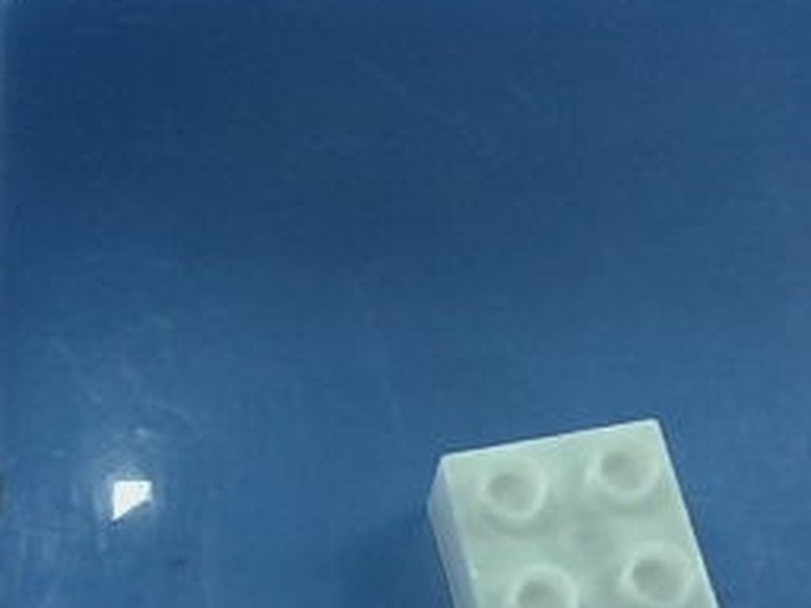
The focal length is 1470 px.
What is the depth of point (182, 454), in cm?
22.5
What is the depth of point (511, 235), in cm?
24.3
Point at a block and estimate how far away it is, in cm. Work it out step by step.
Position in the image: (565, 536)
Opposite edges: (450, 584), (692, 535)
Span in pixels = √((692 − 450)² + (584 − 535)²) = 247 px
True span ≈ 3.4 cm
Distance from the camera = focal length × true span / span in pixels = 1470 × 3.4 / 247 = 20.2 cm
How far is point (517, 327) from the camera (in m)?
0.24
